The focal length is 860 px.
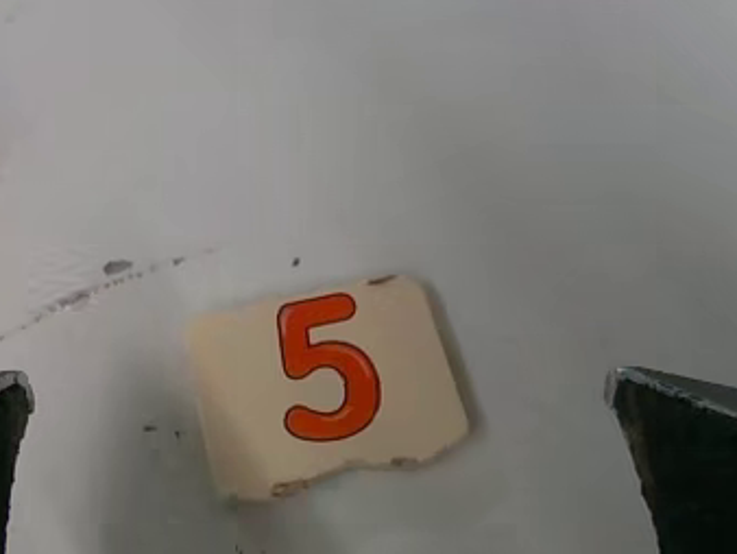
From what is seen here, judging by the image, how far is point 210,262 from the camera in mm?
128

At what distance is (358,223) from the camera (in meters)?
0.135

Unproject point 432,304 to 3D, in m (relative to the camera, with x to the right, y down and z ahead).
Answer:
(0.009, 0.004, 0.130)

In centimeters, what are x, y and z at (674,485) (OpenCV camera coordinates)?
(3.2, 2.2, 9.3)

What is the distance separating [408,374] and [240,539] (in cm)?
3.3

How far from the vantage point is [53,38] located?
5.66 inches

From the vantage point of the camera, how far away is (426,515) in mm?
115

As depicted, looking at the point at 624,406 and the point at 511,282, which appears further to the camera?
the point at 511,282

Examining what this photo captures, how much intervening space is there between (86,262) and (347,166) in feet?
0.145

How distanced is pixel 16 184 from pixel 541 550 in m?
0.095

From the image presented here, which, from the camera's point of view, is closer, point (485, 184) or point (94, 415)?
point (94, 415)

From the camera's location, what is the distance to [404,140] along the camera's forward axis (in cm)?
14.3

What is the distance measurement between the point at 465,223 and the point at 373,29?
1.61 inches

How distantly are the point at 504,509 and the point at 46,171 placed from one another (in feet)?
0.283

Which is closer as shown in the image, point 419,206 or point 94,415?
point 94,415

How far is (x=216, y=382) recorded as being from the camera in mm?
119

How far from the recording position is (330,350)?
12.2 cm

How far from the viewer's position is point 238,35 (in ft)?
0.489

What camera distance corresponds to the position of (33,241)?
126mm

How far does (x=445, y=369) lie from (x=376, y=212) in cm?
2.8

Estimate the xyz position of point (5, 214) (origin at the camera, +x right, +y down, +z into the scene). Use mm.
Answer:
(-57, -10, 128)
